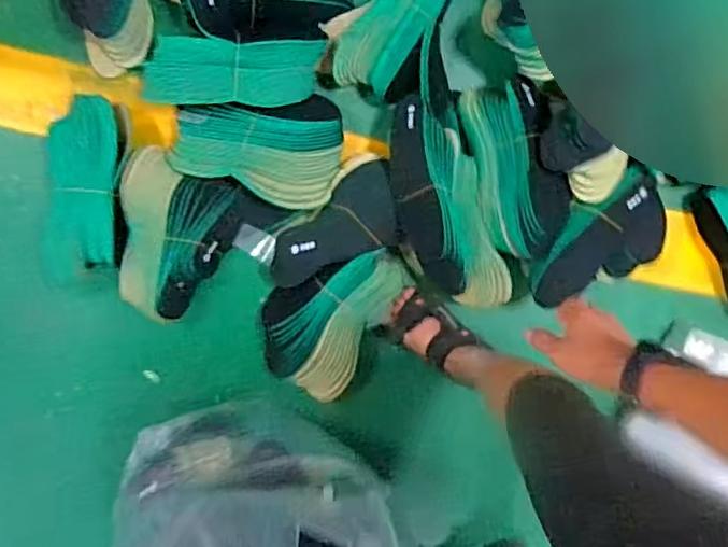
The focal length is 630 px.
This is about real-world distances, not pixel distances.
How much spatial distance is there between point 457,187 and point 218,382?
1.757 ft

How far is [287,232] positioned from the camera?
1.066 meters

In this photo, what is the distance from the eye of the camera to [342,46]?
1024 mm

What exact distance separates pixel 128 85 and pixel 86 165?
6.00 inches

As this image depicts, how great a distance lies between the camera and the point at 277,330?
43.91 inches

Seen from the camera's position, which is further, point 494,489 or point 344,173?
point 494,489

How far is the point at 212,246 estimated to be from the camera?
3.435ft

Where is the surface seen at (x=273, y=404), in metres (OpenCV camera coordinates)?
(-0.161, 0.232, 1.125)

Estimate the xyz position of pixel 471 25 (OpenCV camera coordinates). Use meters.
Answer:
(0.185, -0.427, 1.091)

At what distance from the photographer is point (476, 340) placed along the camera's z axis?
108.5 centimetres

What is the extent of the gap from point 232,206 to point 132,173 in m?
0.162

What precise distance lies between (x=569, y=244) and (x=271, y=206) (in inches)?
19.22

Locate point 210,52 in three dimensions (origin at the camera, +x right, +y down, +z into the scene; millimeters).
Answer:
(-236, -339, 972)

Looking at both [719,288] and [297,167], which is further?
[719,288]

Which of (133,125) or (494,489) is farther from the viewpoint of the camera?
(494,489)

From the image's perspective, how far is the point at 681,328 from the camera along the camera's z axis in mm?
1234

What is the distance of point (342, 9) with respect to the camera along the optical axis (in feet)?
3.378

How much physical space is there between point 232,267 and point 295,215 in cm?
14.1

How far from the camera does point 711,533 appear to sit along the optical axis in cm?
44.2

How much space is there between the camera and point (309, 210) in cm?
104.7

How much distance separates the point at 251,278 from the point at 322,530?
0.529 metres
